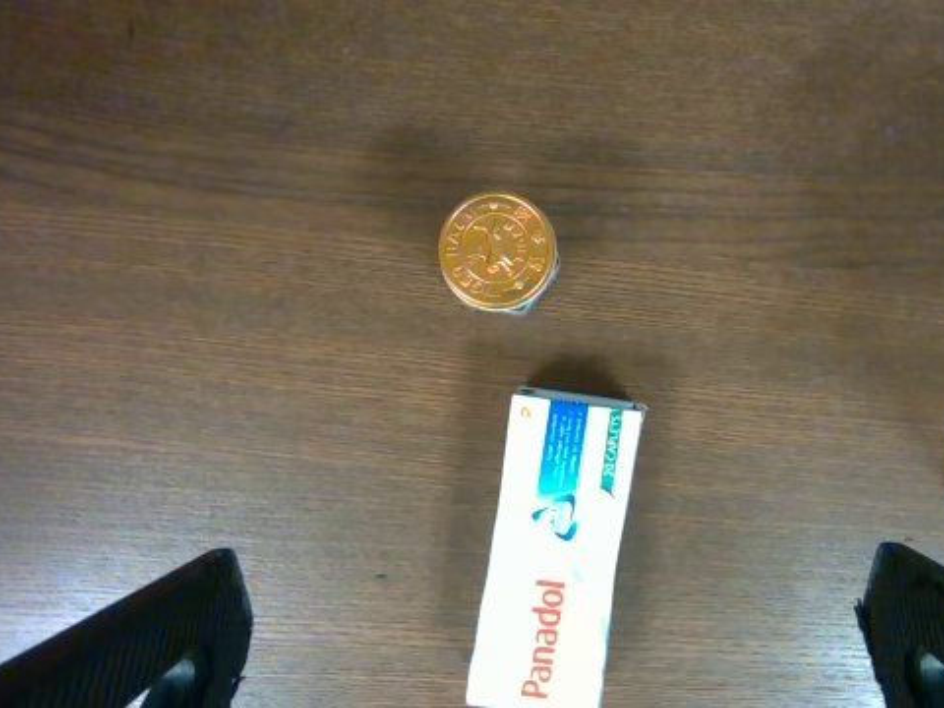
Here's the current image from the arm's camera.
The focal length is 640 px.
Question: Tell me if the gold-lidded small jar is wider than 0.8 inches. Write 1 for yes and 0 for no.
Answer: 1

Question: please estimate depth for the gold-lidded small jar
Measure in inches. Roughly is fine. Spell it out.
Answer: eight inches

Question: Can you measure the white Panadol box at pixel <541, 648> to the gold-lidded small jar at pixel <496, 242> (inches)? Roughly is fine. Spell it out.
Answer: six inches

